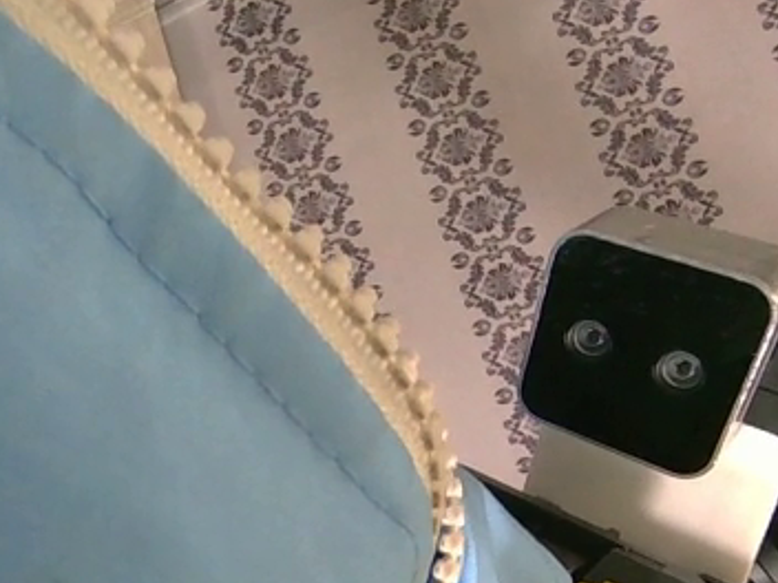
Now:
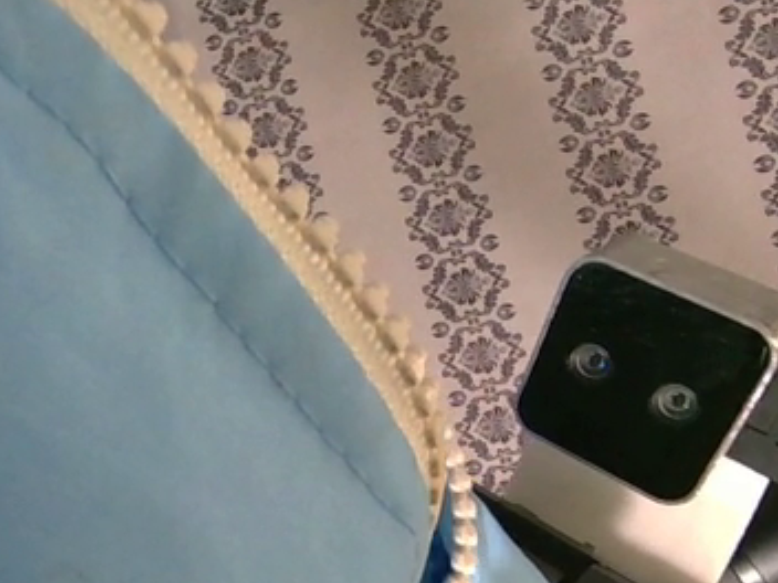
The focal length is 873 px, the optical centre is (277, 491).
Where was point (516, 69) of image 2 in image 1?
[539, 58]
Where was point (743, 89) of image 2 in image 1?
out of view
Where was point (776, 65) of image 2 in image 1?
out of view
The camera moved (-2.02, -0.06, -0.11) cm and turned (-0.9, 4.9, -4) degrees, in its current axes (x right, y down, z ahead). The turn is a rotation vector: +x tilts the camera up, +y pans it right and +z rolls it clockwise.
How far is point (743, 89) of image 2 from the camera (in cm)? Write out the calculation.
Match in image 1: out of view, so can't triangulate
Estimated depth ≈ 66.1 cm
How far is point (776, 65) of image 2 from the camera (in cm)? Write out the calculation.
Match in image 1: out of view, so can't triangulate
Estimated depth ≈ 65.3 cm
